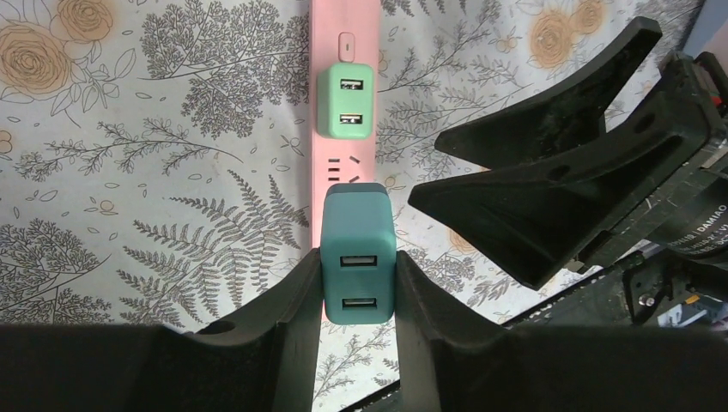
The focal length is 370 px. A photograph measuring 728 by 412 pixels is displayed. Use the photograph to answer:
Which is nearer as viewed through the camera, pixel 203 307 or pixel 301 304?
pixel 301 304

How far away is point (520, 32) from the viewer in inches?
11.61

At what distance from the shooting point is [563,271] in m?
0.366

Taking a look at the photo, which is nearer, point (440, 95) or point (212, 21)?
point (212, 21)

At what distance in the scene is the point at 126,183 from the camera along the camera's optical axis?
24.3 cm

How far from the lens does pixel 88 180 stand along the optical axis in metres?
0.237

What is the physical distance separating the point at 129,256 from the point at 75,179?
59mm

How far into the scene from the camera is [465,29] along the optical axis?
28.2 cm

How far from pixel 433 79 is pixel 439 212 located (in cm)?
13.4

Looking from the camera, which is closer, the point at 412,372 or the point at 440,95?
the point at 412,372

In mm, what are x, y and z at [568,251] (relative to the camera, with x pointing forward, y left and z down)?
(163, -90, 18)

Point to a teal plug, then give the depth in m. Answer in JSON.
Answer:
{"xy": [359, 257], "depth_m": 0.126}

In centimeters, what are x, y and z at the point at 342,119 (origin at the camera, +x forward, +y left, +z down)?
(19.9, 1.3, -4.9)

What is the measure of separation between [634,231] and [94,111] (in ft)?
0.994

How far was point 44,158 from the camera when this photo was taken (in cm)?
22.7

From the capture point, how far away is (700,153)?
0.375 feet

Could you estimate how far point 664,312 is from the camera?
0.406 meters

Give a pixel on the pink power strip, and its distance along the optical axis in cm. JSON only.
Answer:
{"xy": [343, 163], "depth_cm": 25.1}

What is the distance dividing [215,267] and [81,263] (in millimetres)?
85
